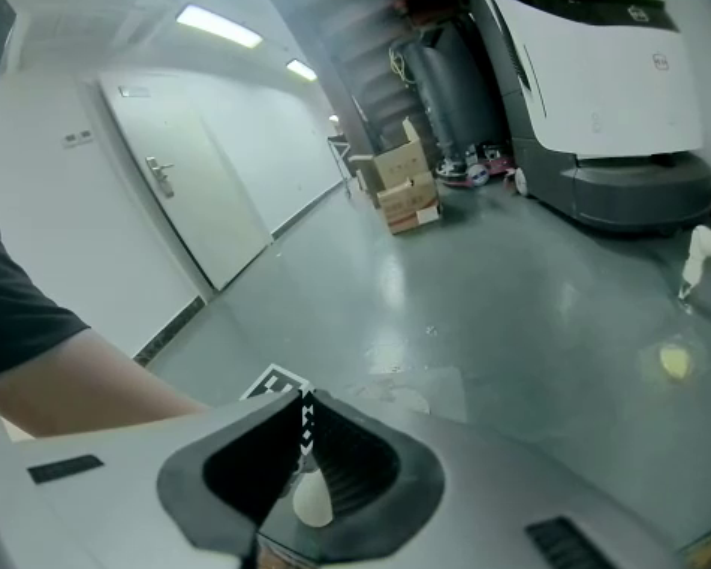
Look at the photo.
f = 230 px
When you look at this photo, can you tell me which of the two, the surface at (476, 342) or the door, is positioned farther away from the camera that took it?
The door
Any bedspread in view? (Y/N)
N
